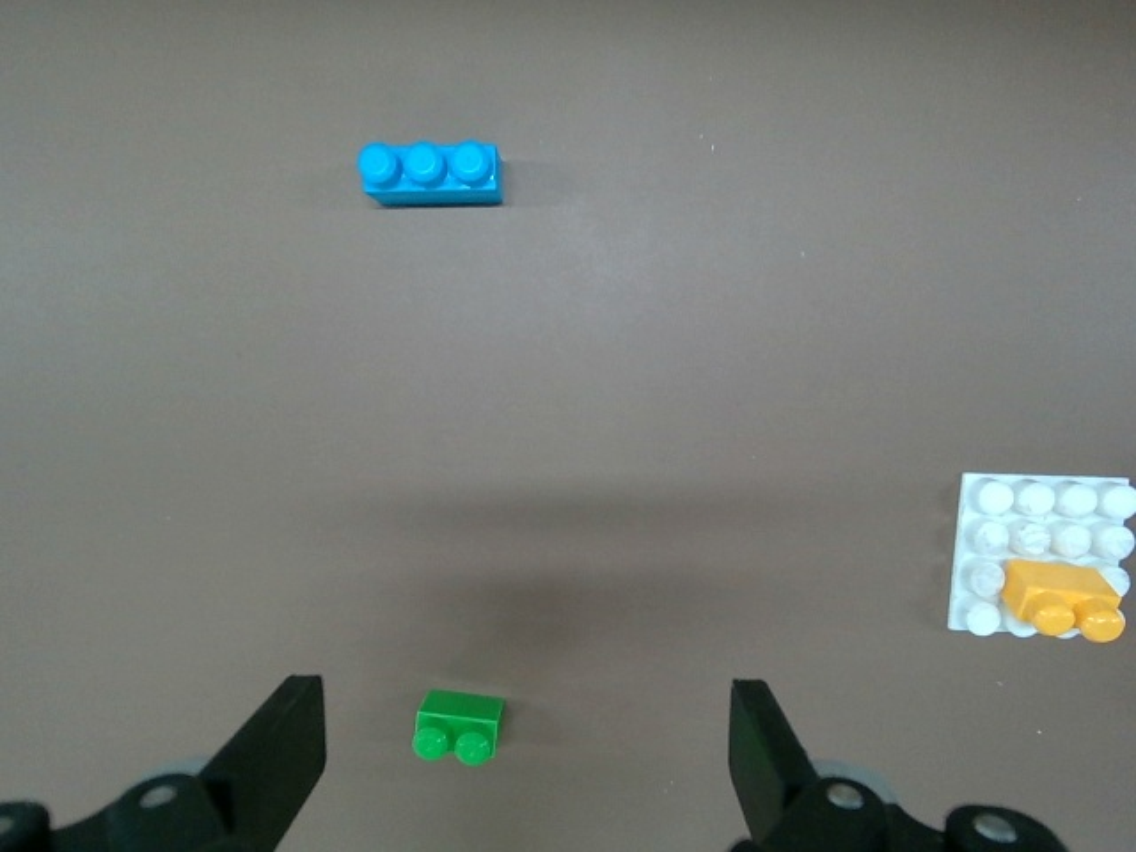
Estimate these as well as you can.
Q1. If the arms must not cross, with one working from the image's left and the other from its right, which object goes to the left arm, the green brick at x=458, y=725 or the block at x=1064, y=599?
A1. the green brick

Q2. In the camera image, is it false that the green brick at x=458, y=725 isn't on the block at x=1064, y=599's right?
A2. no

